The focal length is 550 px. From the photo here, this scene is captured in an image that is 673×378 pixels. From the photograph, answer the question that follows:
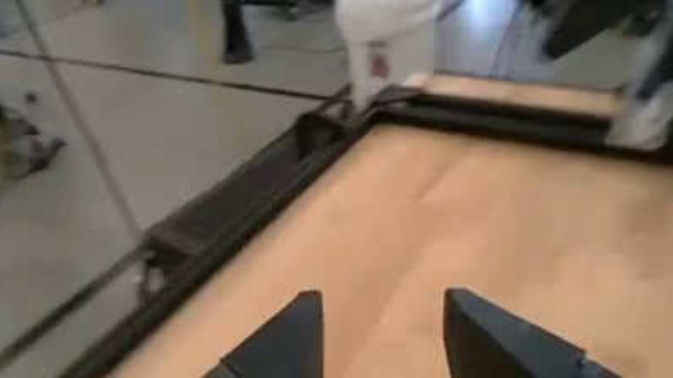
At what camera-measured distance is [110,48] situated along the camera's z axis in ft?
13.827

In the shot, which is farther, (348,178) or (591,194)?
(348,178)

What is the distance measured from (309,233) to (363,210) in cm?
6.5

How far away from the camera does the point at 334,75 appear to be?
3350 mm

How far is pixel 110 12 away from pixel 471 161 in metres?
5.235

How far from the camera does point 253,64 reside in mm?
3630

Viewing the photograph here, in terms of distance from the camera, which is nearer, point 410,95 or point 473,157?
point 473,157

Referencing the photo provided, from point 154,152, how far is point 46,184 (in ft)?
1.685

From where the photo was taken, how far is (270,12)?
4559mm

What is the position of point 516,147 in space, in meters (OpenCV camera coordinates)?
(0.211, -0.048, 0.647)

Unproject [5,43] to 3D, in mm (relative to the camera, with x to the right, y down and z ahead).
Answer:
(-2549, -1121, 4239)

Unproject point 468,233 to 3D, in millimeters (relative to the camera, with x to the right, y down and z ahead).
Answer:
(124, 43, 518)

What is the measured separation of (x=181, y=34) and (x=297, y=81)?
1.551 meters

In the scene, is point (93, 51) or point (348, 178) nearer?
point (348, 178)

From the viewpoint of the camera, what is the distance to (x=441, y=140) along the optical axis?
2.222ft

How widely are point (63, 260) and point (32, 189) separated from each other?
666 mm

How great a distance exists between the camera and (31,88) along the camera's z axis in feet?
11.618

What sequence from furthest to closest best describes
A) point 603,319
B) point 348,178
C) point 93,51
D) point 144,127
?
1. point 93,51
2. point 144,127
3. point 348,178
4. point 603,319

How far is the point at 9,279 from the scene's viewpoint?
1.963m

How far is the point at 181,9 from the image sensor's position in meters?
4.985

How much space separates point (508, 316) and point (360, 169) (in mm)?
550

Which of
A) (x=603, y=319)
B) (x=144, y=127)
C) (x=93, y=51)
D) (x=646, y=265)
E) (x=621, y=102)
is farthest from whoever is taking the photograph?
(x=93, y=51)

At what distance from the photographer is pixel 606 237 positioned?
494mm
